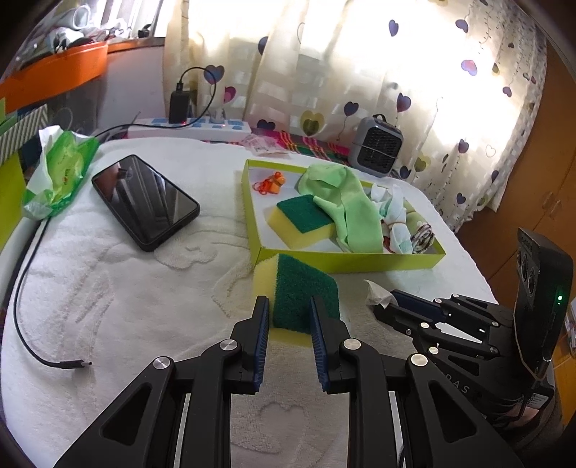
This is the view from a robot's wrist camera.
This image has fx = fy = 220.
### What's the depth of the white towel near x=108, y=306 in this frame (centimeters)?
13.1

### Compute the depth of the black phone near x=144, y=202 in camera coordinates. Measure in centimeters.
19.8

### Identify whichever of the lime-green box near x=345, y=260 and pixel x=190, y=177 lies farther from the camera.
pixel x=190, y=177

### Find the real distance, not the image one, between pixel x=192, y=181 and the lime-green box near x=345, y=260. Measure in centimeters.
20.8

